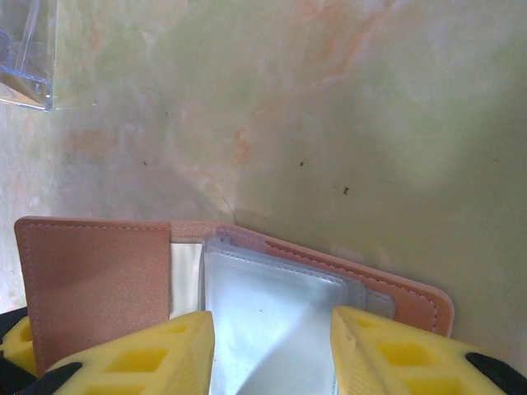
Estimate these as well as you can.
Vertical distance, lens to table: 3.5 in.
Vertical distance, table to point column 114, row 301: 1.4 in.
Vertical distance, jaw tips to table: 0.8 in.
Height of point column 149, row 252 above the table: 1.0 in.
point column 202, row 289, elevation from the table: 0.6 in.
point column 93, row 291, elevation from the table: 1.6 in.
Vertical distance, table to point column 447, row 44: 0.0 in.
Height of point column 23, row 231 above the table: 2.2 in.
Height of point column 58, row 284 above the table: 1.9 in.
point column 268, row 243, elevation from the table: 0.0 in.
